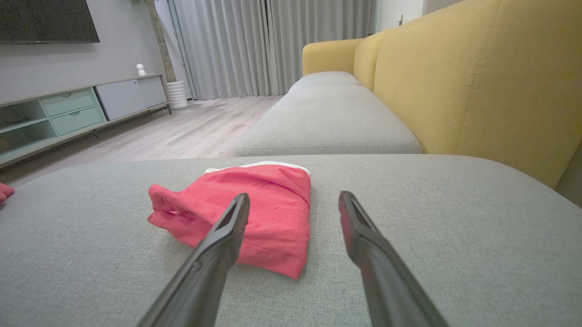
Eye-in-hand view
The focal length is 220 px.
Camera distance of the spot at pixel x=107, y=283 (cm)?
around 21.8 centimeters
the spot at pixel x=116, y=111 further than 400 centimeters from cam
no
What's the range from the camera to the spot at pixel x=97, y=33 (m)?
around 2.241 meters
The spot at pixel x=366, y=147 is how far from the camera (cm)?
around 60.2 centimeters
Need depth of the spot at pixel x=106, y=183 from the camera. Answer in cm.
around 41.1 centimeters
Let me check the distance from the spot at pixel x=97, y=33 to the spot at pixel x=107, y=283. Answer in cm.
around 320.5 centimeters
